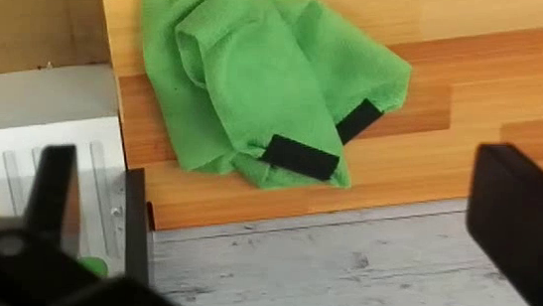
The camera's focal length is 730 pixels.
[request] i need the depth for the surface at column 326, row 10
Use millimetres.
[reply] 405 mm
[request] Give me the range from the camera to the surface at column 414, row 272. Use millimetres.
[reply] 406 mm
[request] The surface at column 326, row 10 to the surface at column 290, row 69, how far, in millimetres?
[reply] 43 mm
